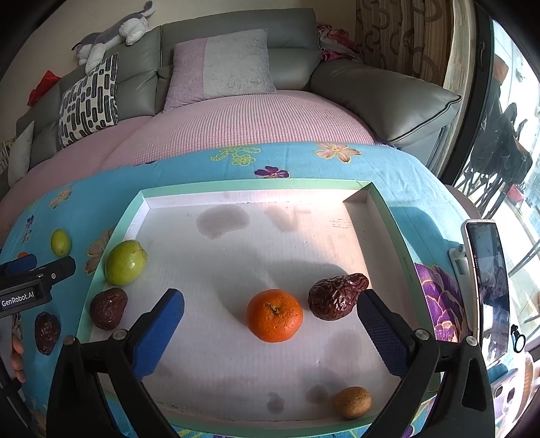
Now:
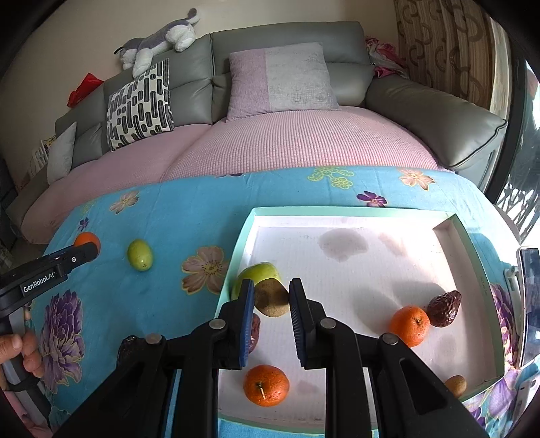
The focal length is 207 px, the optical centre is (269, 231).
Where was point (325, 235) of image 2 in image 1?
[206, 212]
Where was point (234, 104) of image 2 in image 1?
[171, 94]
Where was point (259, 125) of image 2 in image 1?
[190, 113]
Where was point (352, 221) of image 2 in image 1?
[236, 195]
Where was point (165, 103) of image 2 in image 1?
[111, 98]
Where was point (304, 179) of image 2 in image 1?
[207, 160]
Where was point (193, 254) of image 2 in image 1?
[96, 239]
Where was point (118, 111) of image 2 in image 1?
[69, 108]
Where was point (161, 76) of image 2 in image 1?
[109, 71]
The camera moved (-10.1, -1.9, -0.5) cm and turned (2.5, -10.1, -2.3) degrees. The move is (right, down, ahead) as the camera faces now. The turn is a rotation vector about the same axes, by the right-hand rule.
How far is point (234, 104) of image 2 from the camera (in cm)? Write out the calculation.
In image 1: (171, 94)
Lens distortion: too large to triangulate
Depth ≈ 64.9 cm
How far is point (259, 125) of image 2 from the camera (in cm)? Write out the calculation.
In image 1: (190, 113)
Lens distortion: too large to triangulate
Depth ≈ 55.7 cm
